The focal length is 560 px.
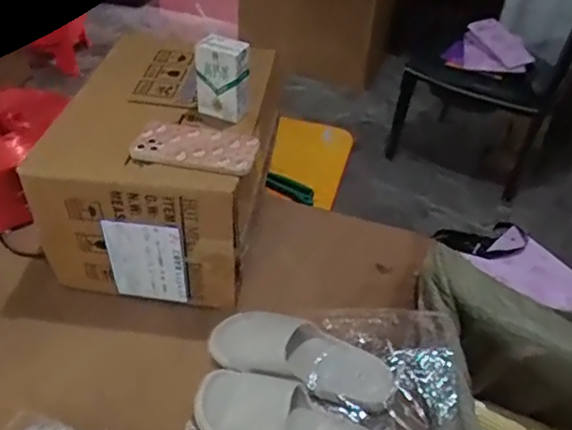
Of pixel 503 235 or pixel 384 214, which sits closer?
pixel 503 235

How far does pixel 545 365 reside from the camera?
762 millimetres

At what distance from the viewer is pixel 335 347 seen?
774mm

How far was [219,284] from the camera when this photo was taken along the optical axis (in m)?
0.810

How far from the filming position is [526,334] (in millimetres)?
756

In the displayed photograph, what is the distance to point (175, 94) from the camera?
826 mm

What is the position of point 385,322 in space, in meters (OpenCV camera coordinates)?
(0.138, 0.150, 0.783)

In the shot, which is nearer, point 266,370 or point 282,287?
point 266,370

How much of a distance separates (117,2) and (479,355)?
2475mm

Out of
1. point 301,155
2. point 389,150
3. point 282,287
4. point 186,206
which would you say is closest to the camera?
point 186,206

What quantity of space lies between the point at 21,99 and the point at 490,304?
0.866m

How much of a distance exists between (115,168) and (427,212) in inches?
54.49

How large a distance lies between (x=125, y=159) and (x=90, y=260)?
16.6cm

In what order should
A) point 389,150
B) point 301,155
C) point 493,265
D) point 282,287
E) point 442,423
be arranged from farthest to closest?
1. point 389,150
2. point 301,155
3. point 493,265
4. point 282,287
5. point 442,423

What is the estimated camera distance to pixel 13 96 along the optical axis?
1.020 m

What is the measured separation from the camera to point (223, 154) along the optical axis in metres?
0.723

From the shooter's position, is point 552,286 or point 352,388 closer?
point 352,388

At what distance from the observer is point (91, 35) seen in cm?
270.8

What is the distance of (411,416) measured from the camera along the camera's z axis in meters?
0.645

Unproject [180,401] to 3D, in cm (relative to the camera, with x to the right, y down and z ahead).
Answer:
(-14.0, 24.8, 75.1)

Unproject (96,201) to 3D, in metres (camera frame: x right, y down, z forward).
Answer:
(-0.239, -0.017, 0.713)

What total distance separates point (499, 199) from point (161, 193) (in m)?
1.361

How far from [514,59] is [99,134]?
1.334 m
